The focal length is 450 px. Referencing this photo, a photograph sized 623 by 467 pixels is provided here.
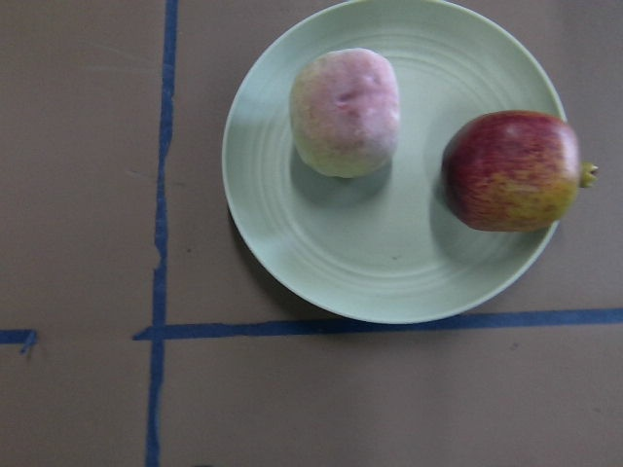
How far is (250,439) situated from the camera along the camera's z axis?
0.303m

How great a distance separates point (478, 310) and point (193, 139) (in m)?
0.242

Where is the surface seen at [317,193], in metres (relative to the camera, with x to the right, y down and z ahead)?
(0.004, -0.028, 0.322)

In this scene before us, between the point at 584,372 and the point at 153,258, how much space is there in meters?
0.307

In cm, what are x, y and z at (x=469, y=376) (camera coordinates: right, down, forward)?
(10.5, 9.6, 30.1)

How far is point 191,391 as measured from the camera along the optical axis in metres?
0.310

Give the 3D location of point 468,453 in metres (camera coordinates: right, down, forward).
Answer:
(0.102, 0.145, 0.293)

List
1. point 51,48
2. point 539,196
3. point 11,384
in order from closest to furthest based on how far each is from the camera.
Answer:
point 539,196 < point 11,384 < point 51,48

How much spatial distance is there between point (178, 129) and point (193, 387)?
0.623 feet

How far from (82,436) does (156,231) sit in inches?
5.91

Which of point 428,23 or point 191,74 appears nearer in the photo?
point 428,23

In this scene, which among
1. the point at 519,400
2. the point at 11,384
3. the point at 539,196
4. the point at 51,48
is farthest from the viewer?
the point at 51,48

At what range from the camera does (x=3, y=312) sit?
1.077 feet

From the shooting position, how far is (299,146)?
28.2cm

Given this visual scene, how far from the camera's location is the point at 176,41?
35.7 cm

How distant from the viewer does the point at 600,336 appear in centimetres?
30.0

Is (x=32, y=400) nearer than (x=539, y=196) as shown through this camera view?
No

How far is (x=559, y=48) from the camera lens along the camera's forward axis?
33.6 centimetres

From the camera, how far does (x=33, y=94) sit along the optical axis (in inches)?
14.05

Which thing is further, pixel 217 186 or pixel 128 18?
pixel 128 18

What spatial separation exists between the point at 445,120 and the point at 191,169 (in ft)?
0.624

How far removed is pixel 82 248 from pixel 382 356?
0.231 meters

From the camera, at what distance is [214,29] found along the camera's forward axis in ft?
1.172
